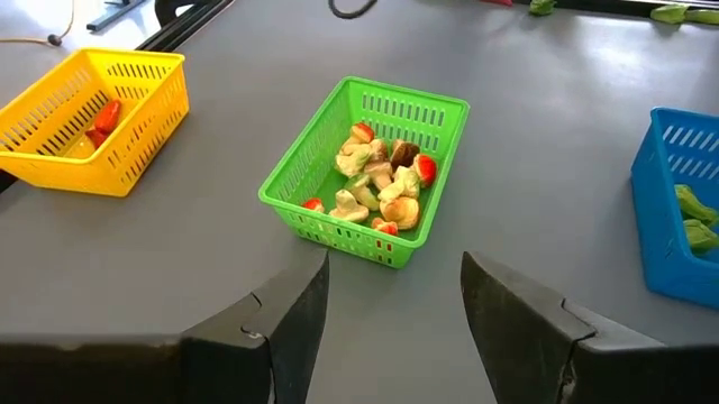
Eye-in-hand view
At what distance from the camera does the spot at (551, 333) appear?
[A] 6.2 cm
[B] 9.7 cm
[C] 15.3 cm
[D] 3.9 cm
[A] 6.2 cm
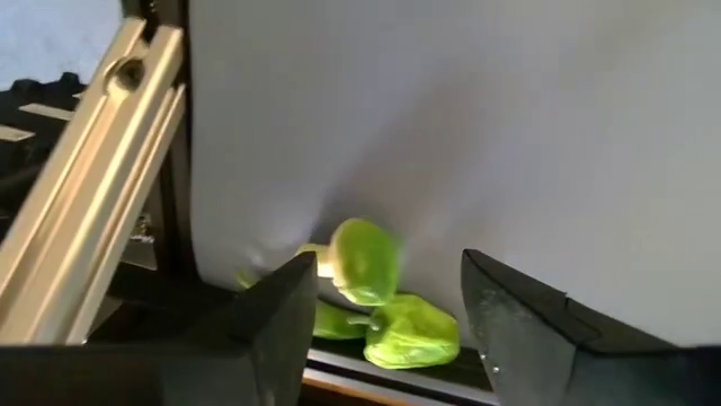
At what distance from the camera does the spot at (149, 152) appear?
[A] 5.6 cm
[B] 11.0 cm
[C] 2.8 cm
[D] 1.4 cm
[B] 11.0 cm
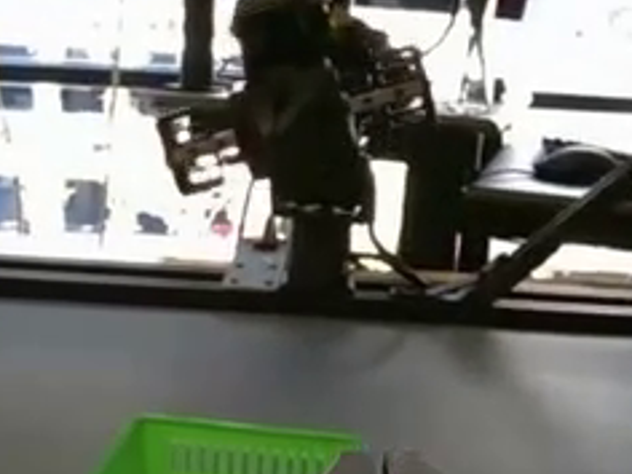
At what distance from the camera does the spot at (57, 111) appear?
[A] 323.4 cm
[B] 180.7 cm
[A] 323.4 cm
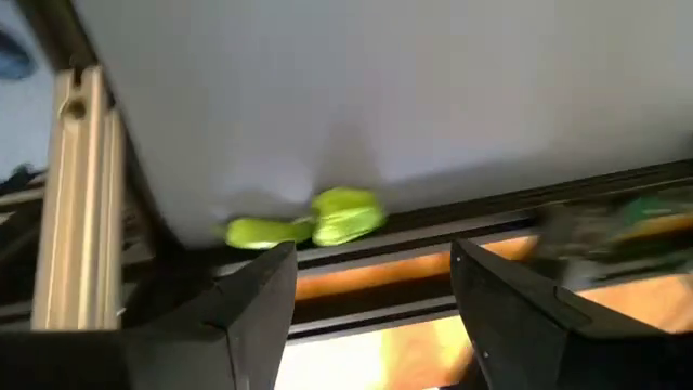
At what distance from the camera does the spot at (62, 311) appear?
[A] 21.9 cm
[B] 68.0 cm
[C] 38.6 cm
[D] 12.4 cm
[D] 12.4 cm
